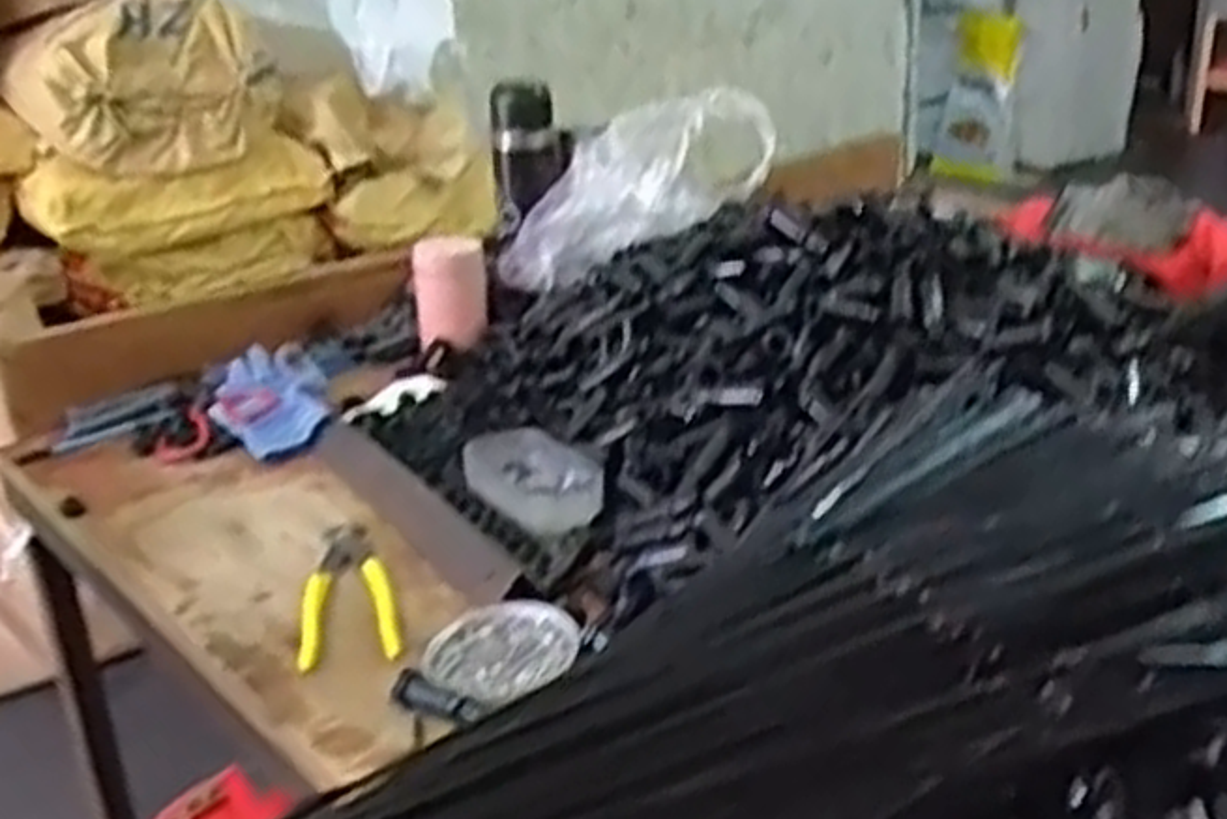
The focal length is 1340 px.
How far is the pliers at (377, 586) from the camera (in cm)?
87.7
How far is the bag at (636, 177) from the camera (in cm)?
125.0
